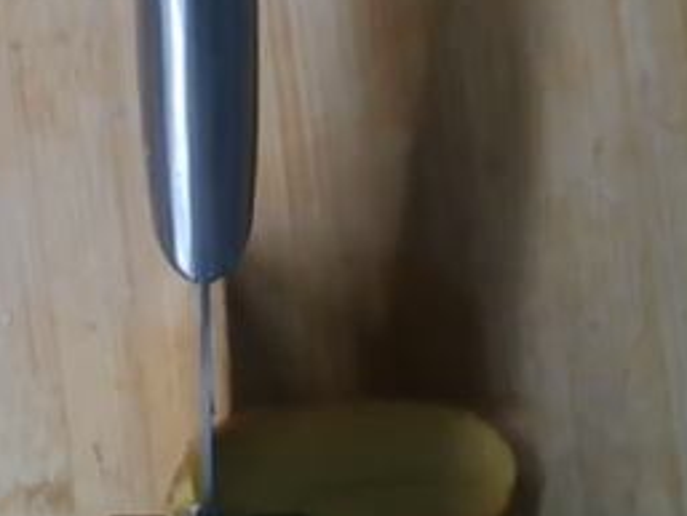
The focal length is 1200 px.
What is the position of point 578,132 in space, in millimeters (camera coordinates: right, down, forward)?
(54, -29, 286)

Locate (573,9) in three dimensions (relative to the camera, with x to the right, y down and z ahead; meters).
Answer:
(0.053, -0.058, 0.285)

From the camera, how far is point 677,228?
0.289 metres

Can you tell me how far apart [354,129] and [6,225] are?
85 millimetres

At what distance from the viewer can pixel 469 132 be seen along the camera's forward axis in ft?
0.935

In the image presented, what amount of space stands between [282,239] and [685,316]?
0.312 ft

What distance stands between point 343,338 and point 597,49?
0.089 metres

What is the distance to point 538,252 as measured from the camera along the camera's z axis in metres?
0.288

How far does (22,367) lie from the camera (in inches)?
11.00

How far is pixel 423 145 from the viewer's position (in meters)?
0.285

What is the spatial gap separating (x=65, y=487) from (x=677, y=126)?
0.543ft

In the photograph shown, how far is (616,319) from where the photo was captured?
28.9cm

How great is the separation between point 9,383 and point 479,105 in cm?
12.8

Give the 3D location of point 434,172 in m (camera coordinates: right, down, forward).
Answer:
(0.021, -0.020, 0.285)

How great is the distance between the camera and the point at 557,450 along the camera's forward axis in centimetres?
29.0

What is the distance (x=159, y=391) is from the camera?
282mm

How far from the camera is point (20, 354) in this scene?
0.279 m
